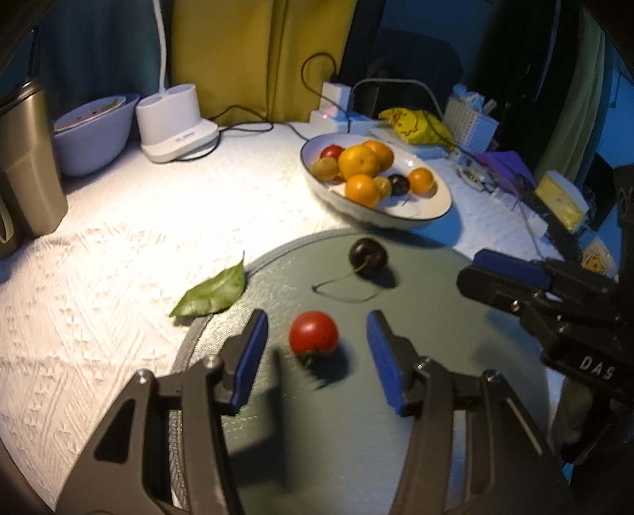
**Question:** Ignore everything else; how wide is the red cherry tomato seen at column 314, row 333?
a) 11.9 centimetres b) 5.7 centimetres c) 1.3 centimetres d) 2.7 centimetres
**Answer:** d)

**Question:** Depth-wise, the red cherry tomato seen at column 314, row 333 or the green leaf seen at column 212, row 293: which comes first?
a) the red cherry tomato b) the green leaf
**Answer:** a)

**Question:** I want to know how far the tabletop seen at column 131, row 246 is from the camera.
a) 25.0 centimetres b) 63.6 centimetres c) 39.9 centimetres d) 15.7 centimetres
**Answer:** d)

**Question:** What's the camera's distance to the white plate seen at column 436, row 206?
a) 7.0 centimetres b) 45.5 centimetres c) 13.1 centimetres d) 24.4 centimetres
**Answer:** d)

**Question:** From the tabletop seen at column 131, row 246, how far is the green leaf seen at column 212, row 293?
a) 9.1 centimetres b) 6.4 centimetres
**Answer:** a)

